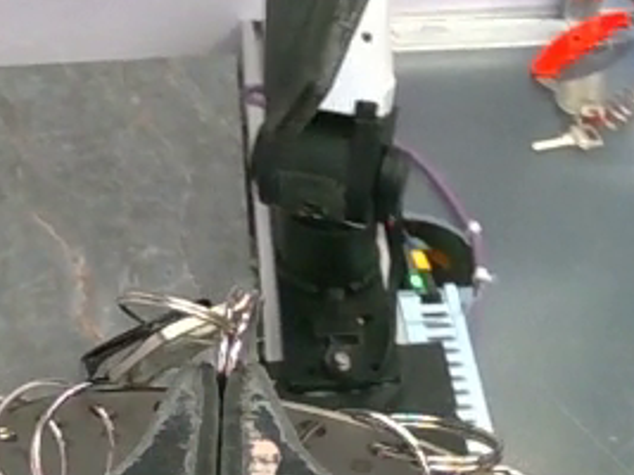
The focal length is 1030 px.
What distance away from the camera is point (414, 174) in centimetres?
77.0

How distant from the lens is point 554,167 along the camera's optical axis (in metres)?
0.78

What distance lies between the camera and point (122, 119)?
812mm

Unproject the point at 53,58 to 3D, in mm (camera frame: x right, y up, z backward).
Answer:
(-237, 160, -904)

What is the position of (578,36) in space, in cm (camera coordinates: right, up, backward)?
(21.6, 16.8, -88.2)

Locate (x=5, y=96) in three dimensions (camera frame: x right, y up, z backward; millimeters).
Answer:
(-257, 116, -829)

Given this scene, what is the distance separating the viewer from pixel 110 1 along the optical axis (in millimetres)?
877

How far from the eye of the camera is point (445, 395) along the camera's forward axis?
624 mm

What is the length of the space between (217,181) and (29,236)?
0.469 feet

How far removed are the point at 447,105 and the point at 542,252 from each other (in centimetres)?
17.2

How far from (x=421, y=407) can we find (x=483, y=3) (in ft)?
1.45

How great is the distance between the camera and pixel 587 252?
716 mm

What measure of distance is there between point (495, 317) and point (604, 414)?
0.303 ft

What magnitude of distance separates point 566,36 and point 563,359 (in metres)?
0.34

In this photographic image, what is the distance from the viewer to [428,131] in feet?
2.64

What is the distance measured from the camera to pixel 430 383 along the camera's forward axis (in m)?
0.63

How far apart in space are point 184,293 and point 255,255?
5.9cm

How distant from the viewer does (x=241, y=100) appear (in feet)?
2.73
